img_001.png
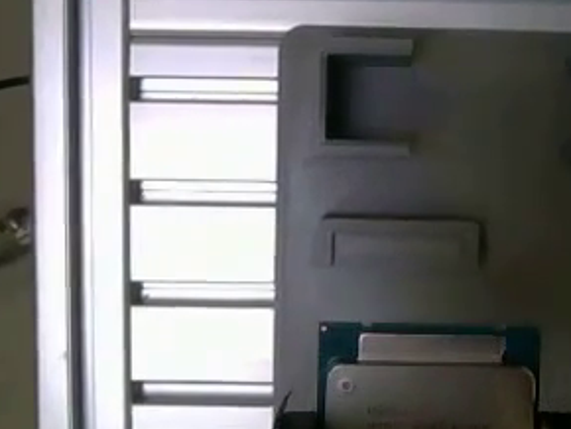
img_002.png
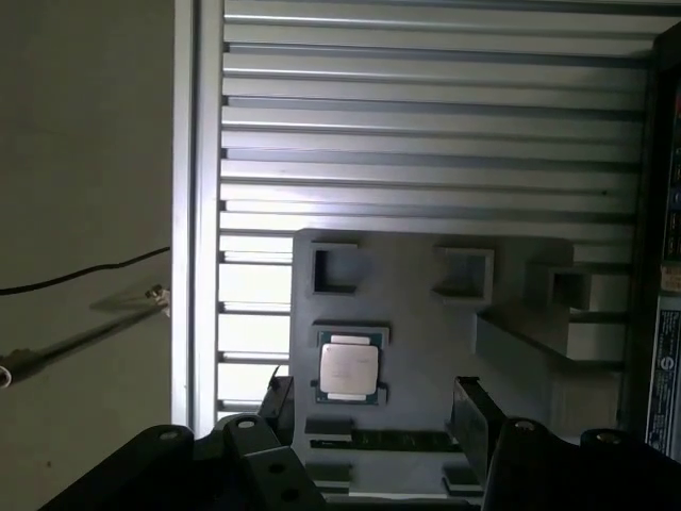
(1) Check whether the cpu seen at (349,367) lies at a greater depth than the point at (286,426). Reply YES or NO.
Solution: YES.
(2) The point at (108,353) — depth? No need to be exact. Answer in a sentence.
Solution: From where the picture was taken, the point at (108,353) is about 1156 millimeters away.
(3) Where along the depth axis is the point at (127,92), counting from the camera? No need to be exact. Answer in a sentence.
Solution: The range from the camera to the point at (127,92) is 1106 millimeters.
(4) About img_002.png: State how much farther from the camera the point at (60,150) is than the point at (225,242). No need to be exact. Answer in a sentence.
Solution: Along the optical axis, the point at (60,150) is offset behind the point at (225,242) by 789 millimeters.
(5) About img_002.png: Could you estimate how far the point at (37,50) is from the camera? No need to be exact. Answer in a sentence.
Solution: From where the picture was taken, the point at (37,50) is about 1097 millimeters away.
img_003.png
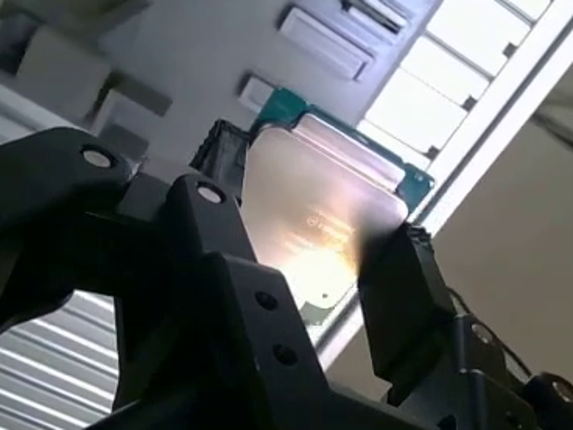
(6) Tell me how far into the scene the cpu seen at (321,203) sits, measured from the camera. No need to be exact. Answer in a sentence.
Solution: From where the picture was taken, the cpu seen at (321,203) is about 144 millimeters away.
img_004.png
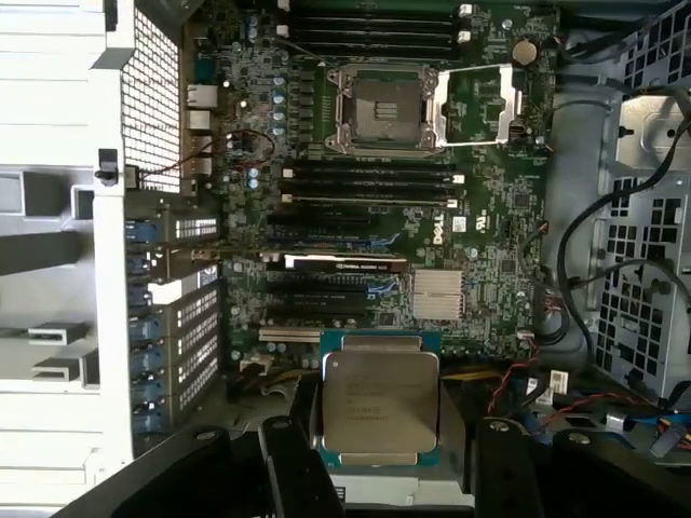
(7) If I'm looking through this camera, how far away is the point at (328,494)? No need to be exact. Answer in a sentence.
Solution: From the lens, the point at (328,494) is about 79 millimeters away.
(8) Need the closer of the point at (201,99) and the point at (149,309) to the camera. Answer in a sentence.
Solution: For the point at (201,99) versus the point at (149,309), closer to the camera is the point at (149,309).
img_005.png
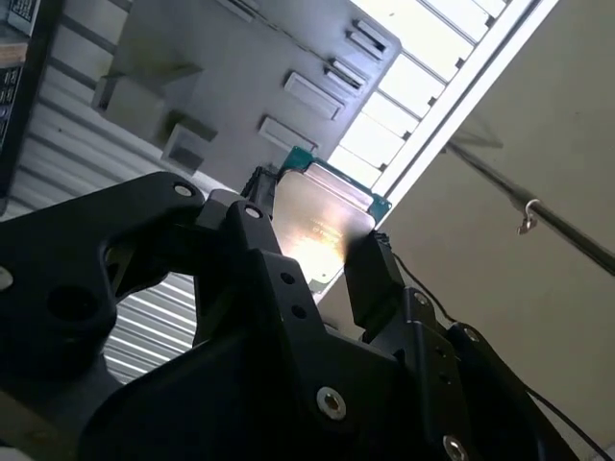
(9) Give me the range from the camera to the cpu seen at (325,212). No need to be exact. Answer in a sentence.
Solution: Seen from the camera, the cpu seen at (325,212) lies at a depth of 143 millimeters.
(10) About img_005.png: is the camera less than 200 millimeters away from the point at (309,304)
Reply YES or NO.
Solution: YES.
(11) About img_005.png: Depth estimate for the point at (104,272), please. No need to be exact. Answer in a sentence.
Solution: The depth of the point at (104,272) is 70 millimeters.
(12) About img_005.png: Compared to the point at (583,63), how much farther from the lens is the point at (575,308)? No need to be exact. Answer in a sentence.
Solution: The range offset of the point at (575,308) beyond the point at (583,63) is 415 millimeters.
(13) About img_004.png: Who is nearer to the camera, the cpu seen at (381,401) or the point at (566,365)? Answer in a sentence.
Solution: Depth-wise, of the cpu seen at (381,401) and the point at (566,365), the nearer is the cpu seen at (381,401).
